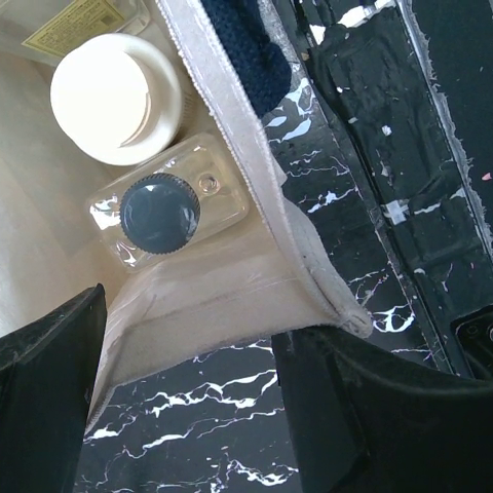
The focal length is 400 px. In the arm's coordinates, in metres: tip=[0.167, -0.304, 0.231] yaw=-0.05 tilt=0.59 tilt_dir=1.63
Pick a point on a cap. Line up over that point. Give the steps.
Cap: at (160, 207)
Spot straight below the gripper: (185, 300)
Gap right in the image ≈ -0.014 m
Gap up in the image ≈ 0.027 m
Image right, in the arm's axes = (cos(yaw), sin(yaw)) = (cos(-0.05), sin(-0.05)) = (0.999, -0.050)
Image up, in the arm's axes = (-sin(yaw), cos(yaw)) = (0.050, 0.999)
Move = gap right × image right + gap up × image up = -0.014 × (0.999, -0.050) + 0.027 × (0.050, 0.999) = (-0.013, 0.028) m
Target = tip + move = (0.167, -0.304) + (-0.013, 0.028) = (0.154, -0.276) m
Distance to move = √((-0.013)² + 0.028²) = 0.031 m
Already lined up (within 0.02 m)? 0.031 ≥ 0.02, so no
